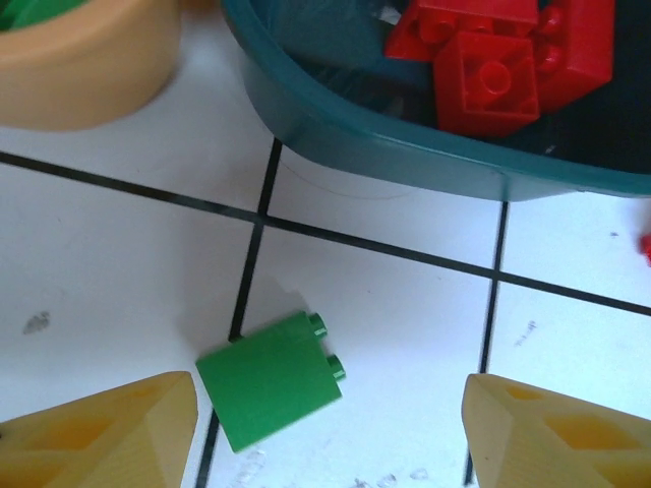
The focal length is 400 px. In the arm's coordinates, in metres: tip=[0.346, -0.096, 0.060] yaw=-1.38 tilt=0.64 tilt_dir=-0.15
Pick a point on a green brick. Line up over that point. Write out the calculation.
Green brick: at (269, 381)
Going straight down, the gripper lands at: (299, 366)
Offset right in the picture: about -0.010 m
Offset up in the picture: about -0.004 m
Picture right, in the arm's axes = (cos(yaw), sin(yaw)) = (cos(-1.38), sin(-1.38)) = (0.190, -0.982)
Picture up, in the arm's axes = (-sin(yaw), cos(yaw)) = (0.982, 0.190)
Move = offset right * picture right + offset up * picture up = -0.010 * (0.190, -0.982) + (-0.004) * (0.982, 0.190) = (-0.006, 0.009) m
Target = tip + move = (0.346, -0.096) + (-0.006, 0.009) = (0.340, -0.087) m
Distance to move = sqrt((-0.006)^2 + 0.009^2) = 0.011 m
Lined up to begin with (within 0.02 m)? 0.011 < 0.02, so yes
